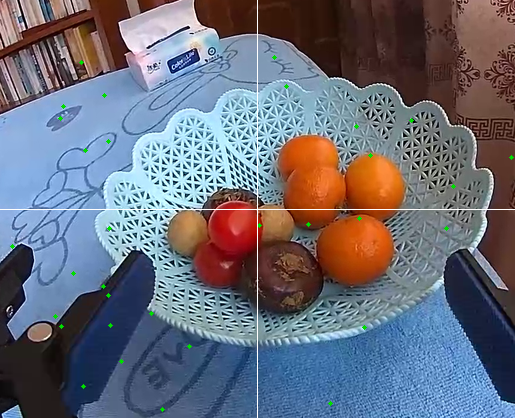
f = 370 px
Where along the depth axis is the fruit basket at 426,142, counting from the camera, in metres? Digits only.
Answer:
0.220
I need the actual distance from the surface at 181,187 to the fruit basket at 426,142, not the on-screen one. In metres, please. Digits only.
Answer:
0.168
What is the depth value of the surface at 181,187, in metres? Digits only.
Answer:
0.253
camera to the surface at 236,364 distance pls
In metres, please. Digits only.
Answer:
0.169
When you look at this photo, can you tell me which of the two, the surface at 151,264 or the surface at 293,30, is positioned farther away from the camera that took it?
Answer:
surface at 293,30
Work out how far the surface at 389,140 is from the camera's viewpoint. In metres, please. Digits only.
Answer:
0.245
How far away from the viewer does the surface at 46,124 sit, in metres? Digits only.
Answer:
0.490
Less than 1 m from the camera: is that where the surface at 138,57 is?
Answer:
yep
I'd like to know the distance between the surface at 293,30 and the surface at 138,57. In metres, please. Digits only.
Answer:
1.007
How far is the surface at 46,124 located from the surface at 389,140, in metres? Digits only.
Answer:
0.494
